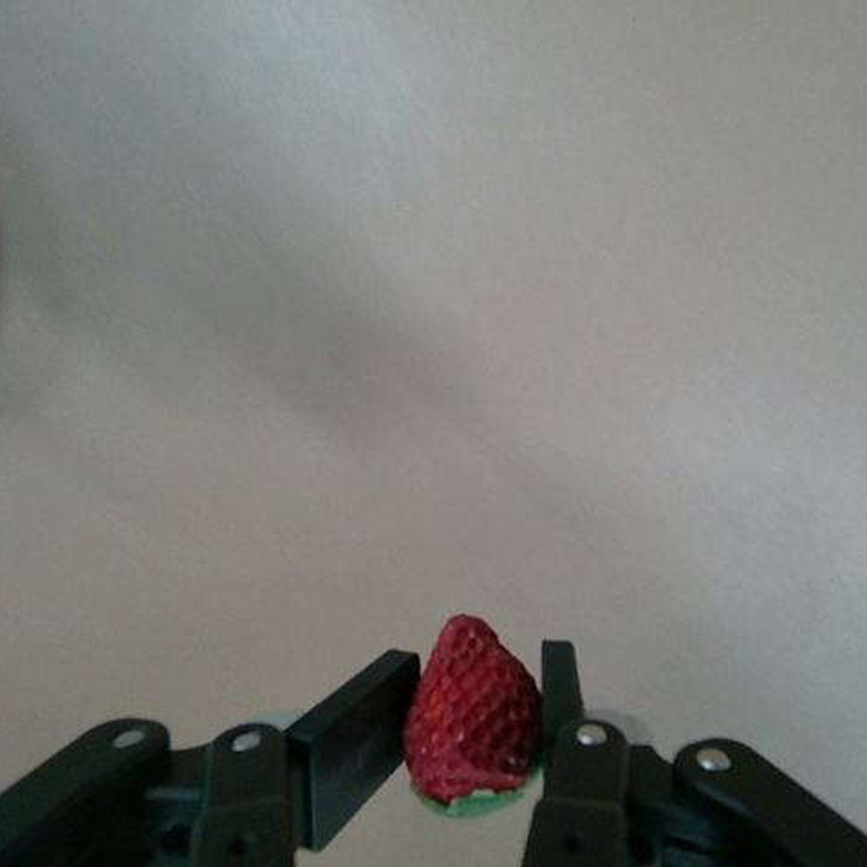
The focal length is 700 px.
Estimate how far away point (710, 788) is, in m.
0.10
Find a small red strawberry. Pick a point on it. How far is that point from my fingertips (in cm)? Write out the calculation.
Where the fingertips would meet: pixel (472, 706), depth ≈ 16.4 cm
Small red strawberry: pixel (474, 723), depth ≈ 13.0 cm
Forward = object depth - fingertip depth = 13.0 - 16.4 = -3.4 cm
Right of the fingertips ≈ 0.2 cm
Down from the fingertips ≈ -1.0 cm
Distance = √(forward² + right² + down²) = √((-3.4)² + 0.2² + (-1.0)²) = 3.5 cm
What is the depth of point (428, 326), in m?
0.30
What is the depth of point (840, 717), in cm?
32.9
